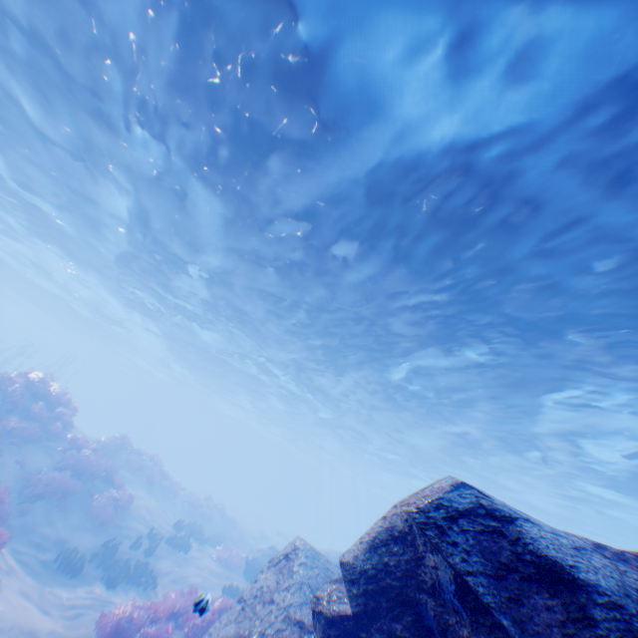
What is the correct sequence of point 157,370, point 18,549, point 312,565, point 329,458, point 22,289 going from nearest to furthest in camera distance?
point 312,565 < point 18,549 < point 22,289 < point 157,370 < point 329,458

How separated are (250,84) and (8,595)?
1443 centimetres

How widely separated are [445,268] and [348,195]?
419 centimetres

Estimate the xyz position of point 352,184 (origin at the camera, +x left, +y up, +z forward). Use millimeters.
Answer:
(-1031, 4137, 9844)

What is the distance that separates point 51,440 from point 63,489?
2.65 meters

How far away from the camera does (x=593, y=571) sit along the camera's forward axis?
245 centimetres

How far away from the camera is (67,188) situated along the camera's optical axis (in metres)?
16.8

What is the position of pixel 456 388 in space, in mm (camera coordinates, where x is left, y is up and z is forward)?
(-7721, -3903, 17969)

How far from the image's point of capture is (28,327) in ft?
262

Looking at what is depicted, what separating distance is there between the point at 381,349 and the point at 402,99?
1240 centimetres

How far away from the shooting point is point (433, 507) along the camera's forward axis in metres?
2.98

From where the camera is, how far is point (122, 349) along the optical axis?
5153 centimetres

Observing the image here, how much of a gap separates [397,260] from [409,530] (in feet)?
31.0

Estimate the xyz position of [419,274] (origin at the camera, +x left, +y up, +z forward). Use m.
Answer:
(-3.72, 1.65, 11.86)

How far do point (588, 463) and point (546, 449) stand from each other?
2.20 m

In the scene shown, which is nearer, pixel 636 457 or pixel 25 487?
pixel 25 487

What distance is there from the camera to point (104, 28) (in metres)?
8.86

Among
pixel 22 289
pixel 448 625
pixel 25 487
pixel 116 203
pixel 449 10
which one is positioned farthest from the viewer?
pixel 22 289

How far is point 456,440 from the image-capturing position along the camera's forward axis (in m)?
24.9

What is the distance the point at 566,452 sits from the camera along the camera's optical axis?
62.6 ft

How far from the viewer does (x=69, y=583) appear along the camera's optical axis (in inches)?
435

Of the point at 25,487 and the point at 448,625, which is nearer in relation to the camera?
the point at 448,625

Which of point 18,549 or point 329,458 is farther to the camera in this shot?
point 329,458
